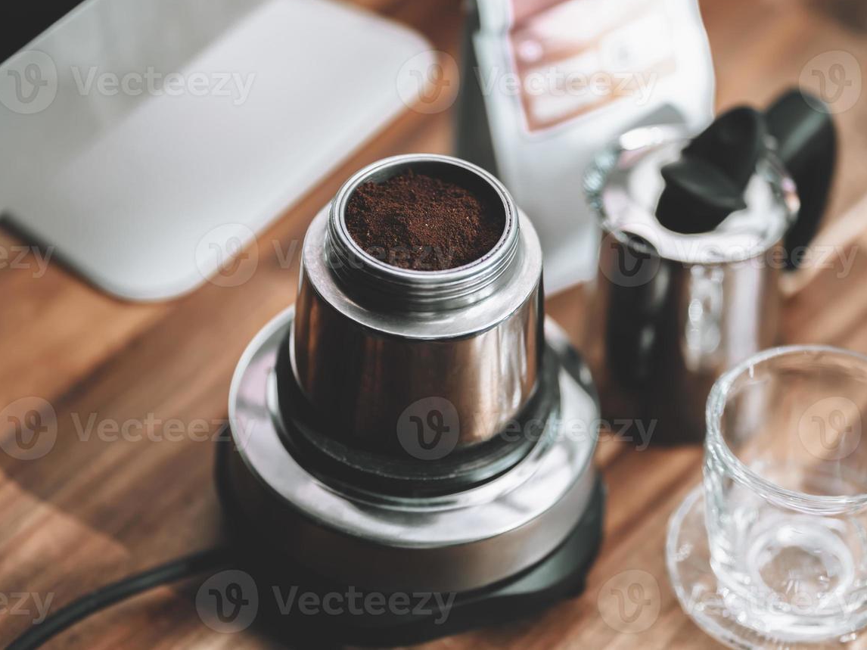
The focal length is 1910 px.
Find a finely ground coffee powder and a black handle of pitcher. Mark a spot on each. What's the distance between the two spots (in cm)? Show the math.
Finely ground coffee powder: pixel (423, 222), depth ≈ 59.0 cm
Black handle of pitcher: pixel (804, 160), depth ≈ 70.1 cm
Offset across the image ≈ 13.9 cm
Depth offset = 70.1 - 59.0 = 11.1 cm
Straight-line distance = √(offset across the image² + depth offset²) = √(13.9² + 11.1²) = 17.8 cm
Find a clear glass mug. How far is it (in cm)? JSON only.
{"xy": [826, 486], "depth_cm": 68.6}
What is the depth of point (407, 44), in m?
0.826
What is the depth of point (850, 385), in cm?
67.3
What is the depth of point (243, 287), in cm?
74.4
